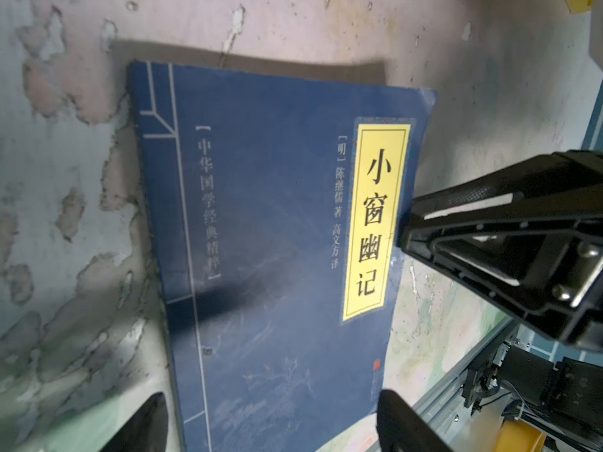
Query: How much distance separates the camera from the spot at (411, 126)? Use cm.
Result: 13.8
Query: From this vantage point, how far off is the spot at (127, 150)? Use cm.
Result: 8.0
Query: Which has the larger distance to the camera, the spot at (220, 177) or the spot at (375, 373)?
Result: spot at (375, 373)
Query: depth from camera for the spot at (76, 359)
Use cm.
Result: 8.0
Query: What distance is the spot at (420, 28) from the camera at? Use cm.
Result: 16.6
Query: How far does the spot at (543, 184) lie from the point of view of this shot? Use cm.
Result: 15.1
